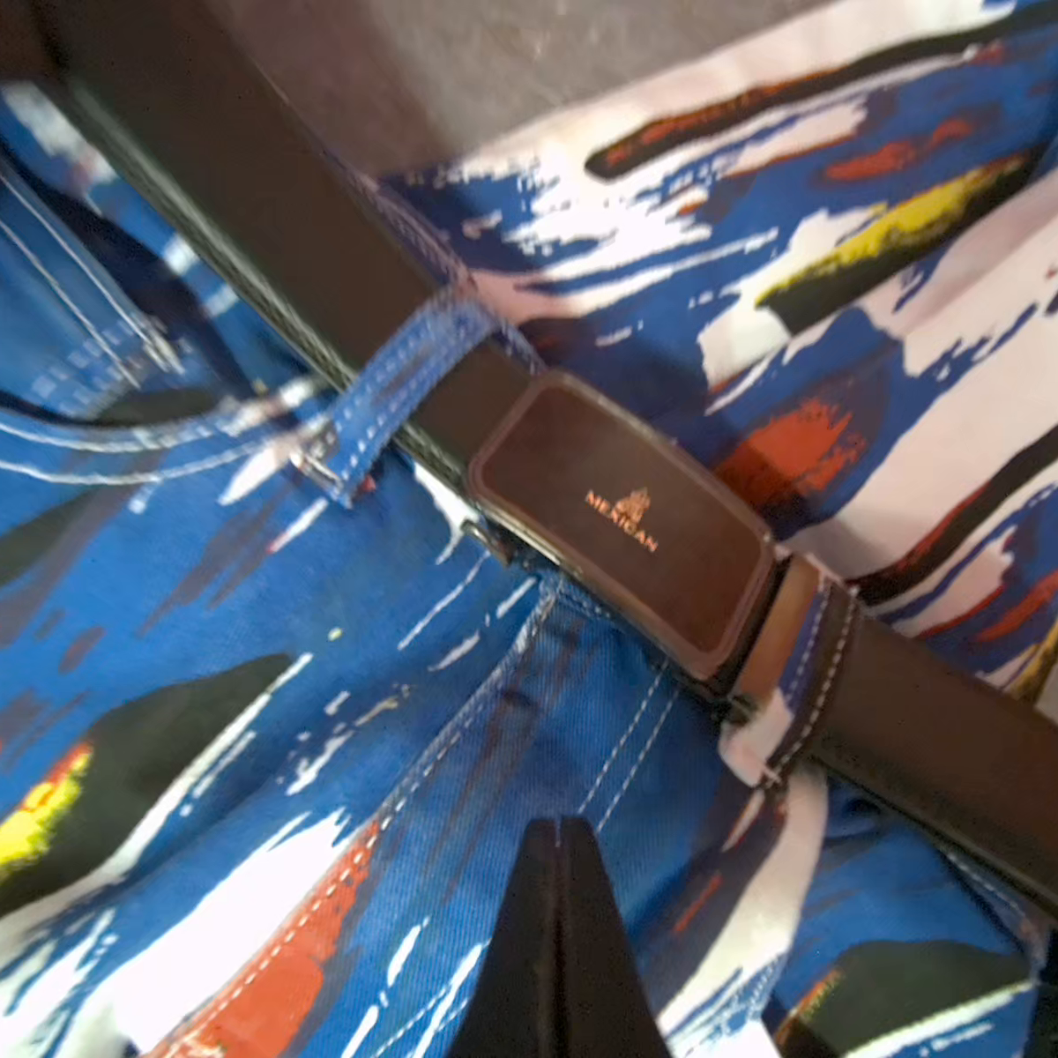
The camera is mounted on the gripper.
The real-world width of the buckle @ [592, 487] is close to 39 millimetres.
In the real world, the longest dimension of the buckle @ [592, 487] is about 71 millimetres.
